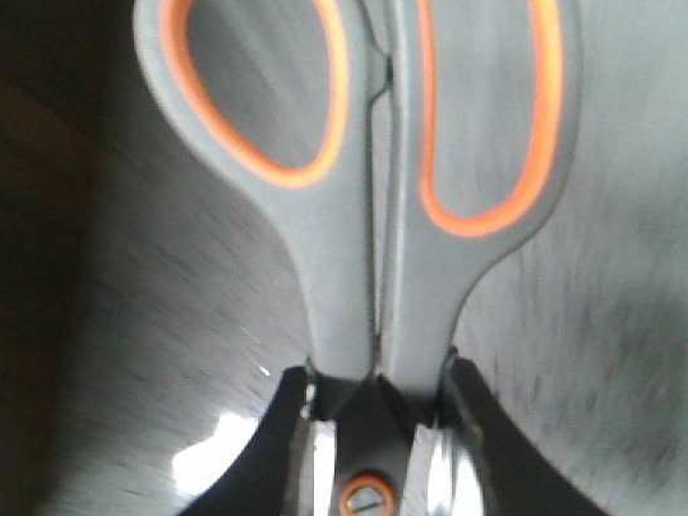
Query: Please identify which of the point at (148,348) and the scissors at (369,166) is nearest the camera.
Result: The scissors at (369,166).
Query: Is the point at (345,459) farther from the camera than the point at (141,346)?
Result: No.
